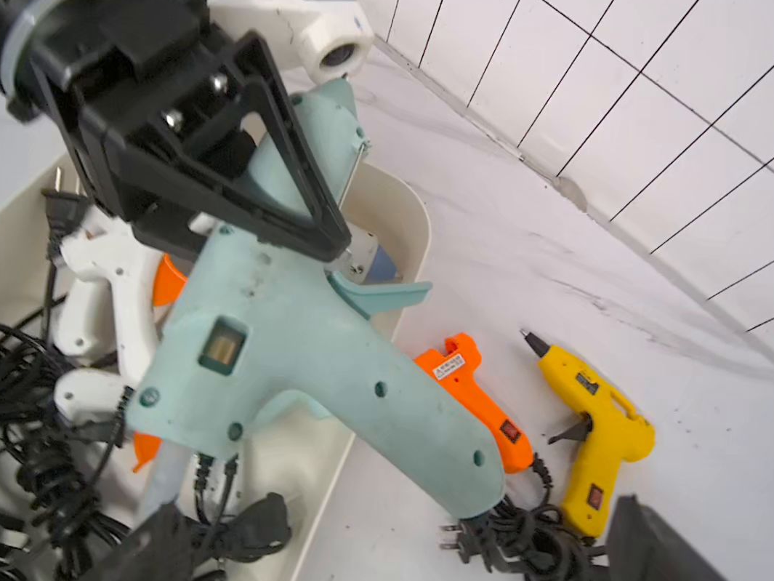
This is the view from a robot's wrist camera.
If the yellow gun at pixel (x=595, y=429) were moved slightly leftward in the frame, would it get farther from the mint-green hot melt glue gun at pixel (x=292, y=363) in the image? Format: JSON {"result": "no"}
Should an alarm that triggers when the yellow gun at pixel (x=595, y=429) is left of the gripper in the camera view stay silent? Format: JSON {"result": "yes"}
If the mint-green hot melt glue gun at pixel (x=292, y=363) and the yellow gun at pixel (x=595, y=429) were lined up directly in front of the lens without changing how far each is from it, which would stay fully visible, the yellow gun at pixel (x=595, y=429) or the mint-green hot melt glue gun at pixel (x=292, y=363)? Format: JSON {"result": "the mint-green hot melt glue gun"}
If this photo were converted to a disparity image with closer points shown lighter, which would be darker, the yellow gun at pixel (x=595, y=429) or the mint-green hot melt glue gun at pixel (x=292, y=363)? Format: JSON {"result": "the yellow gun"}
